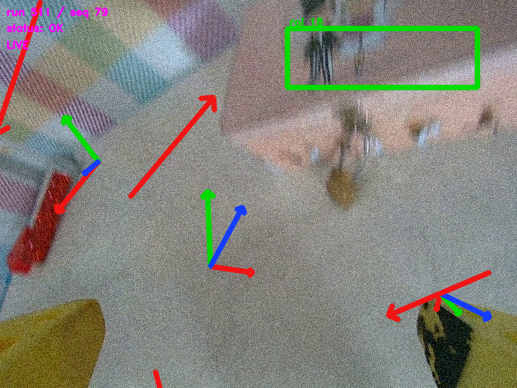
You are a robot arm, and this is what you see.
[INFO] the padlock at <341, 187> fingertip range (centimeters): 19.8
